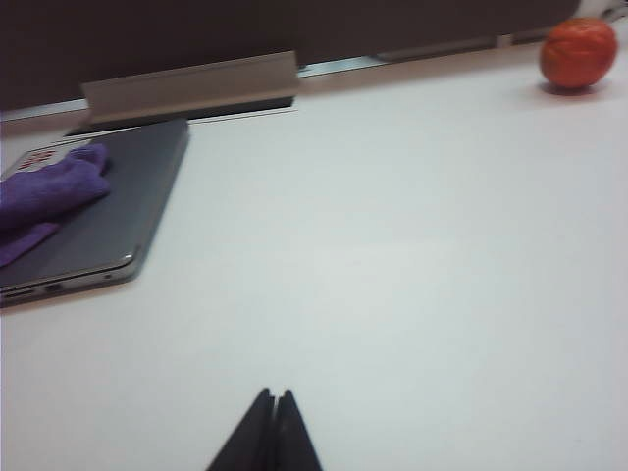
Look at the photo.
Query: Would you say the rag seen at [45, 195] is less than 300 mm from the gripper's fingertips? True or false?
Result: False.
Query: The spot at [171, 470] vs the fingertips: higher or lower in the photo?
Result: Lower.
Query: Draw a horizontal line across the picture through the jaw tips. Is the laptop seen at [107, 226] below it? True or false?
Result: False.
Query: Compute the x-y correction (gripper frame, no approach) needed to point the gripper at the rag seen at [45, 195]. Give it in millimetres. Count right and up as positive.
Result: (-249, -103)
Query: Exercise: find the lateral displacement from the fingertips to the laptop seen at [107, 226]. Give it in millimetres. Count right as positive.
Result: -186
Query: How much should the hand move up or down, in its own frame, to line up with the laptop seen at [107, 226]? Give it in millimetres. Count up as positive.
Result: -121
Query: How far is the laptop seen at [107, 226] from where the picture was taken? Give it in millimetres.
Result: 400
